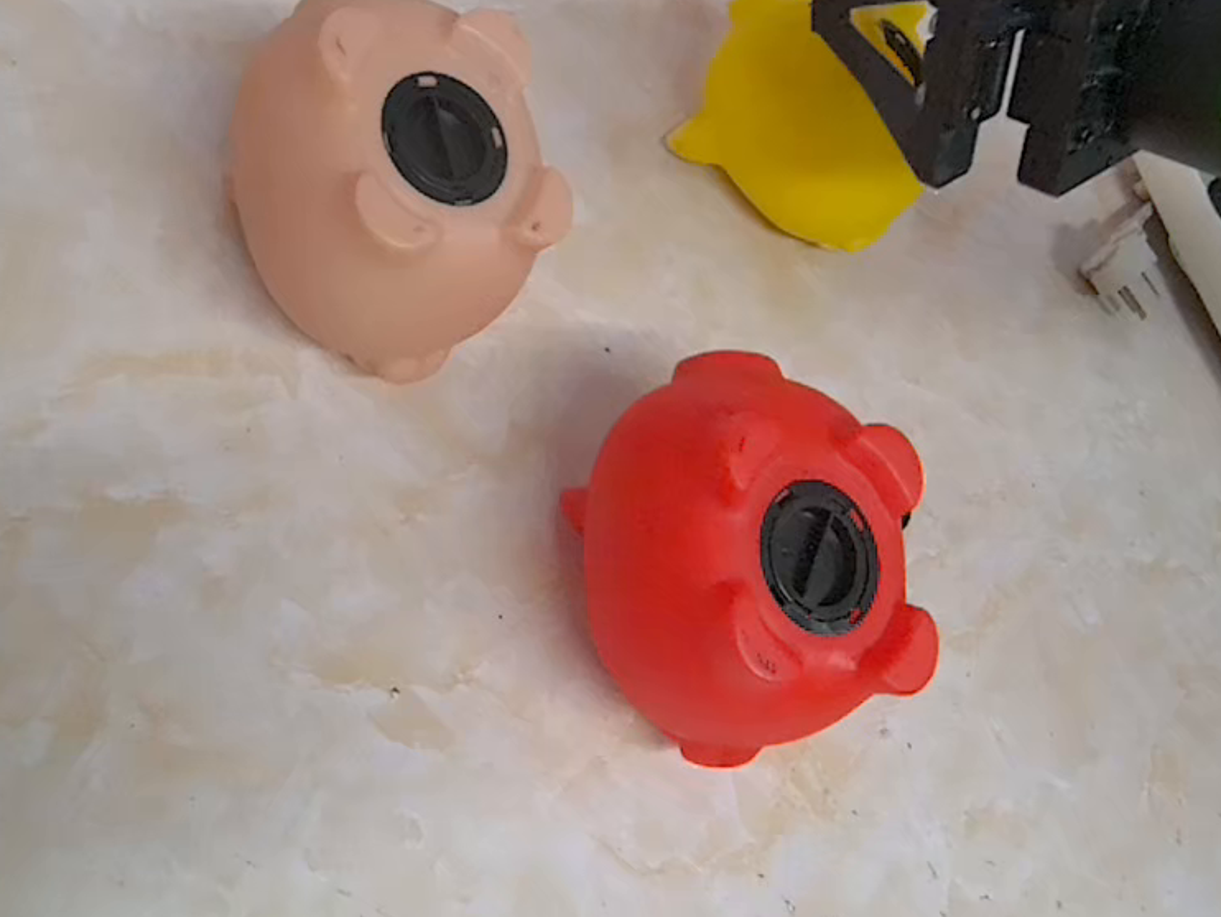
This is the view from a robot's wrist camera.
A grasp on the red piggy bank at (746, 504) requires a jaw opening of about 11 centimeters.
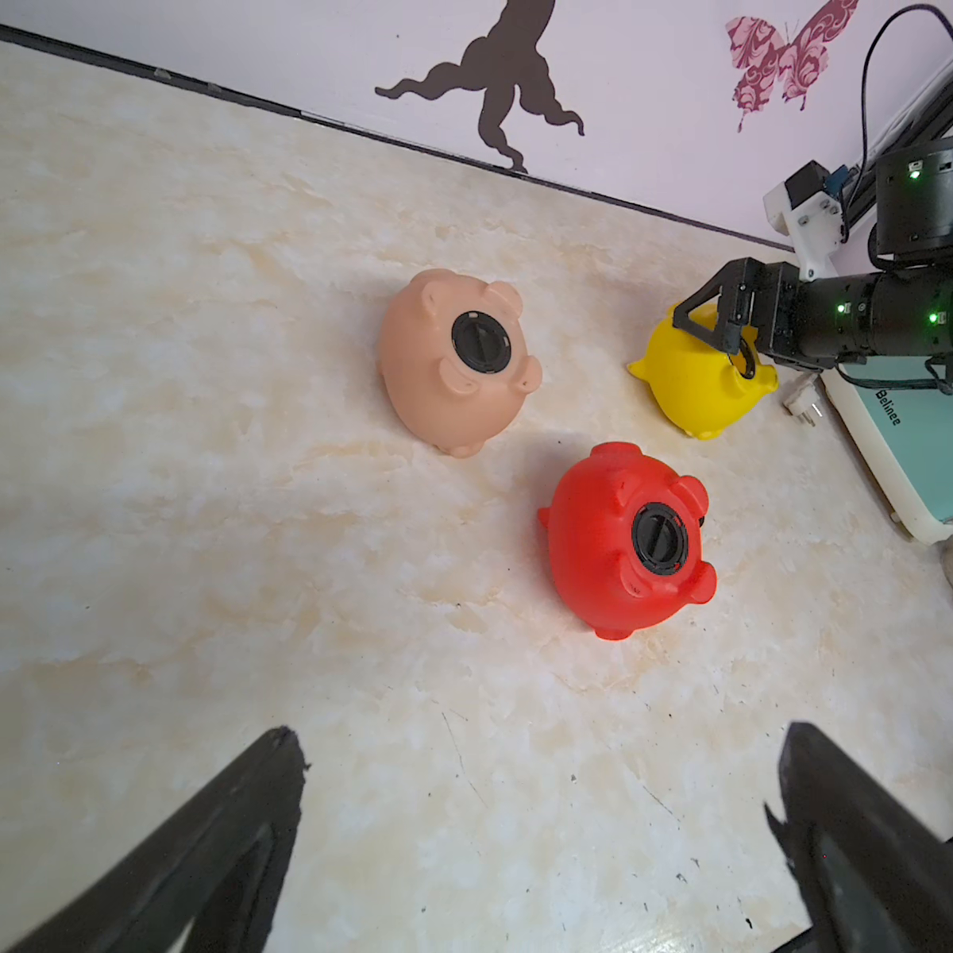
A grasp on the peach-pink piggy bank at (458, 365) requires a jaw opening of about 11 centimeters.
